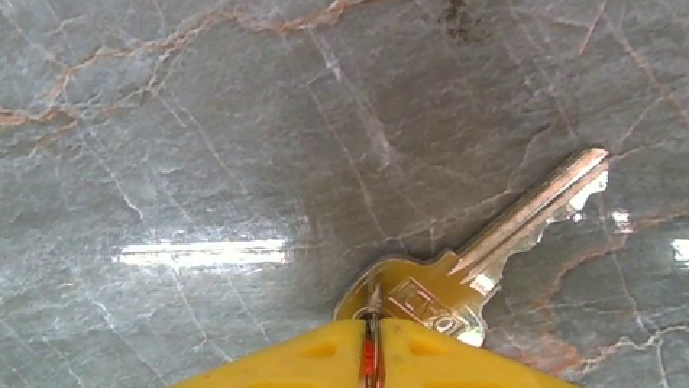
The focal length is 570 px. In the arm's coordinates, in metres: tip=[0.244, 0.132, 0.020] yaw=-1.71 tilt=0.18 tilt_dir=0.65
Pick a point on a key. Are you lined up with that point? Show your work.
Key: pixel (442, 294)
Going straight down, the gripper lands at: (378, 320)
Gap right in the picture ≈ 0.011 m
Gap up in the picture ≈ 0.006 m
Picture right, in the arm's axes = (cos(yaw), sin(yaw)) = (cos(-1.71), sin(-1.71)) = (-0.139, -0.990)
Picture up, in the arm's axes = (-sin(yaw), cos(yaw)) = (0.990, -0.139)
Move = gap right · picture right + gap up · picture up = 0.011 · (-0.139, -0.990) + 0.006 · (0.990, -0.139) = (0.004, -0.012) m
Target = tip + move = (0.244, 0.132) + (0.004, -0.012) = (0.248, 0.120) m
Distance to move = √(0.004² + (-0.012)²) = 0.013 m
Lined up (within 0.02 m)? 0.013 < 0.02, so yes
